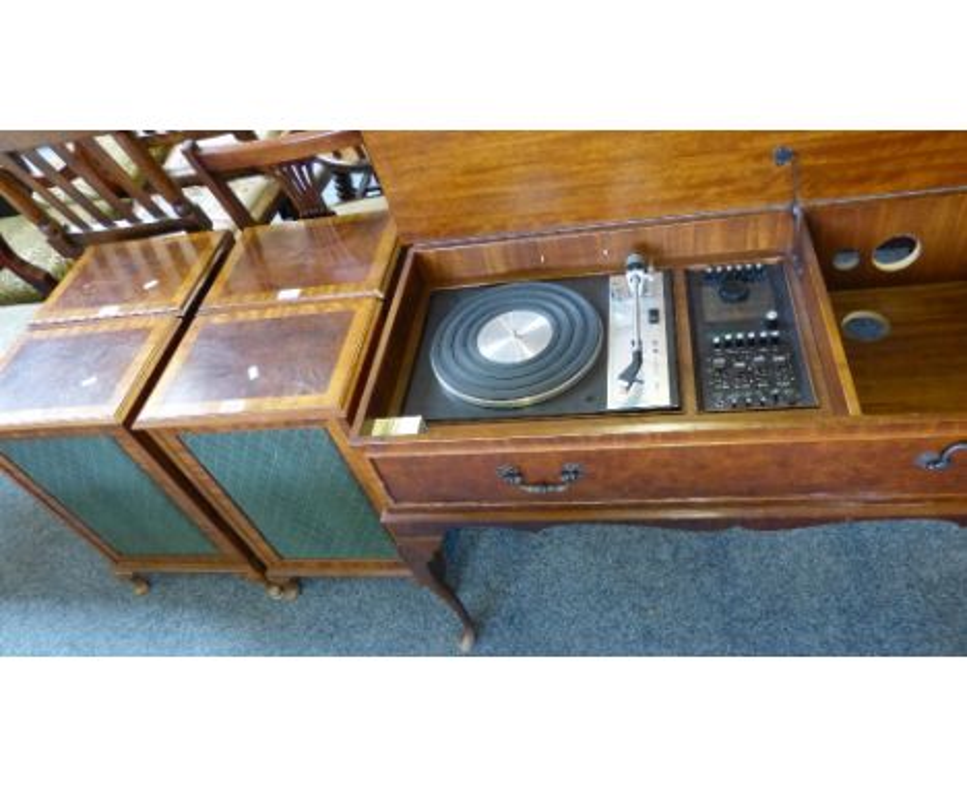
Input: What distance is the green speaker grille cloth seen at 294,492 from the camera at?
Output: 163.0 cm.
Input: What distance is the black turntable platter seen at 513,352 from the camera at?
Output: 137.5 cm.
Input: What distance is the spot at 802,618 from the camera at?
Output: 166.8 cm.
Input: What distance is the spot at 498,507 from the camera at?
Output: 133.2 cm.
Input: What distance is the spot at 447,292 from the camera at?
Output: 154.8 cm.
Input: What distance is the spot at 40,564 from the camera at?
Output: 220.6 cm.
